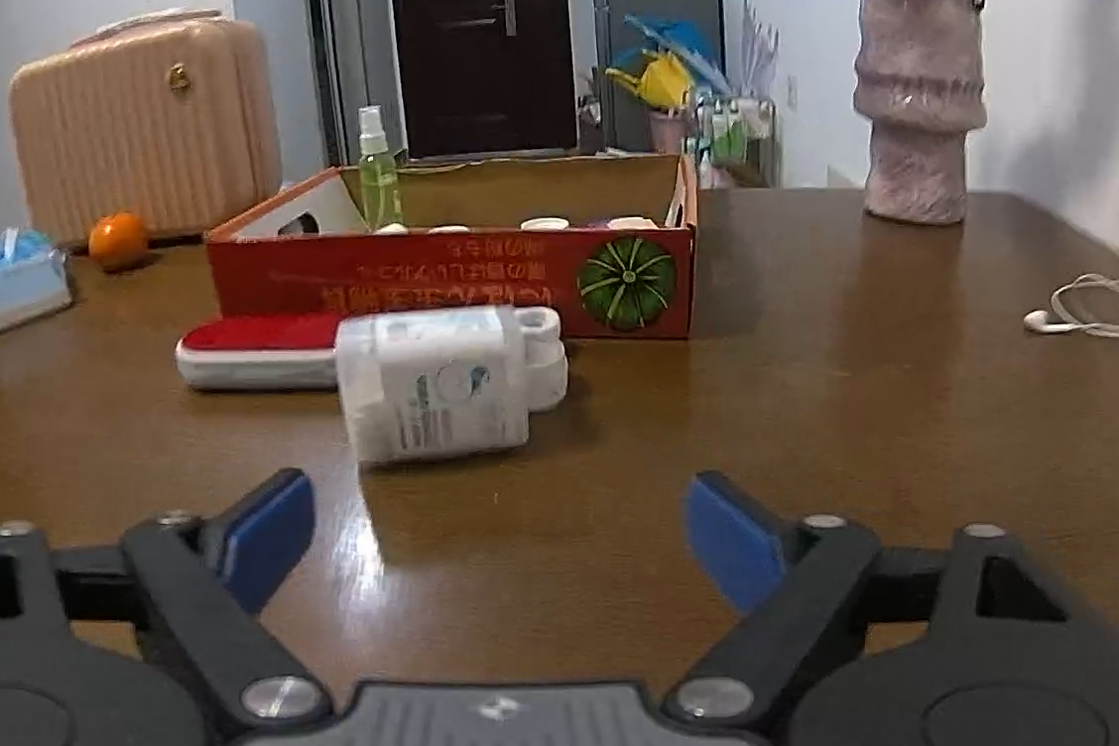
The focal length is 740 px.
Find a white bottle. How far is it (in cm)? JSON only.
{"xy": [431, 386], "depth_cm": 31.7}
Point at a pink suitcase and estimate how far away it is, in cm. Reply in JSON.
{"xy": [155, 112], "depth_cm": 69.7}
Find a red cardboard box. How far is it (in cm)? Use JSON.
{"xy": [304, 251], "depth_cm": 46.9}
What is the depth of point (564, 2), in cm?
465.7
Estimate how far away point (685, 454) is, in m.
0.33
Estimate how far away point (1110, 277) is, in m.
0.47
